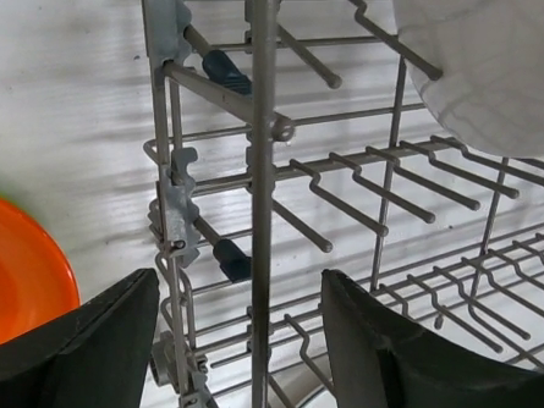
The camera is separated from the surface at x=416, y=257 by 40.2 centimetres.
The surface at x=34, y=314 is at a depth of 24.6 centimetres.
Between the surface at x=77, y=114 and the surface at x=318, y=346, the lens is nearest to the surface at x=77, y=114.
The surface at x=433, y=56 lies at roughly 18.2 centimetres from the camera.
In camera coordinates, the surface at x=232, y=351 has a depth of 34.0 centimetres.
